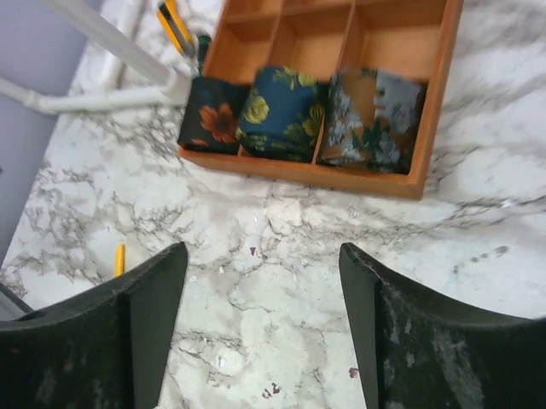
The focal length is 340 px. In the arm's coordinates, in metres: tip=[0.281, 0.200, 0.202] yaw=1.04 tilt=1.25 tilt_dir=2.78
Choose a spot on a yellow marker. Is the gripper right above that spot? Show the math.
Yellow marker: pixel (120, 251)
Spot straight below the gripper: (364, 286)
Error right in the image ~ -0.326 m
Error up in the image ~ 0.065 m
Image right, in the arm's axes = (cos(yaw), sin(yaw)) = (cos(1.04), sin(1.04)) = (0.506, 0.862)
Image up, in the arm's axes = (-sin(yaw), cos(yaw)) = (-0.862, 0.506)
Move = error right * image right + error up * image up = -0.326 * (0.506, 0.862) + 0.065 * (-0.862, 0.506) = (-0.221, -0.248) m
Goal = tip + move = (0.281, 0.200) + (-0.221, -0.248) = (0.060, -0.048) m
Length of the move = sqrt((-0.221)**2 + (-0.248)**2) = 0.332 m
Lined up (within 0.02 m)? 0.332 >= 0.02, so no
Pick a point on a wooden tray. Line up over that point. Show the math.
Wooden tray: pixel (404, 37)
Spot straight below the gripper: (364, 286)
Error right in the image ~ 0.070 m
Error up in the image ~ 0.235 m
Image right, in the arm's axes = (cos(yaw), sin(yaw)) = (cos(1.04), sin(1.04)) = (0.506, 0.862)
Image up, in the arm's axes = (-sin(yaw), cos(yaw)) = (-0.862, 0.506)
Move = error right * image right + error up * image up = 0.070 * (0.506, 0.862) + 0.235 * (-0.862, 0.506) = (-0.167, 0.179) m
Goal = tip + move = (0.281, 0.200) + (-0.167, 0.179) = (0.114, 0.379) m
Length of the move = sqrt((-0.167)**2 + 0.179**2) = 0.245 m
Lined up before moving (within 0.02 m)? 0.245 >= 0.02, so no
